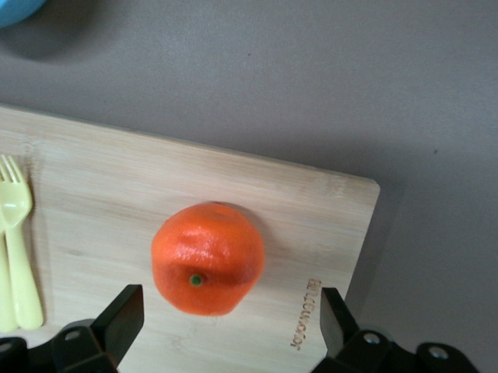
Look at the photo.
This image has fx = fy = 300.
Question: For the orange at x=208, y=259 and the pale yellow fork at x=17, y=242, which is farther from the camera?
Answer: the pale yellow fork

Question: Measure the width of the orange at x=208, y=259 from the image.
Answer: 0.070 m

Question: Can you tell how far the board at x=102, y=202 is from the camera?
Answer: 0.233 m

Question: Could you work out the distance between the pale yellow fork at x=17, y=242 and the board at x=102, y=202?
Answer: 0.081 m

